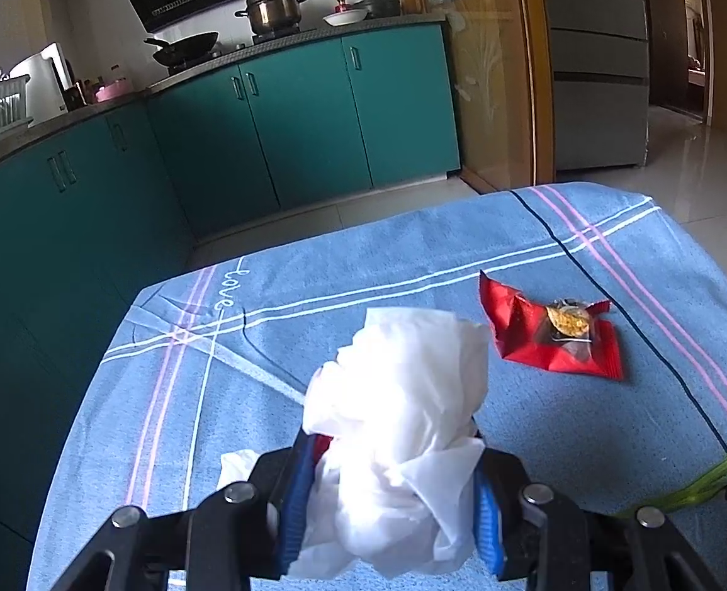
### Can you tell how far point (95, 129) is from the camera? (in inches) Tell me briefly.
Measured from the camera, point (95, 129) is 36.0 in away.

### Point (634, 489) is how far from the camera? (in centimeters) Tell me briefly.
The z-distance from the camera to point (634, 489) is 12.6 cm.

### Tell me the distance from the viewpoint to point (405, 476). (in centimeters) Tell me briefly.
From the viewpoint of this photo, point (405, 476) is 7.5 cm away.

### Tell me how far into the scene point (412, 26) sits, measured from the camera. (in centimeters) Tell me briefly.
From the lens, point (412, 26) is about 130.7 cm away.

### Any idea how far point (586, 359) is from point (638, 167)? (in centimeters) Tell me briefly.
The vector from point (586, 359) to point (638, 167) has a length of 209.0 cm.

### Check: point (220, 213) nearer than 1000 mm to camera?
no

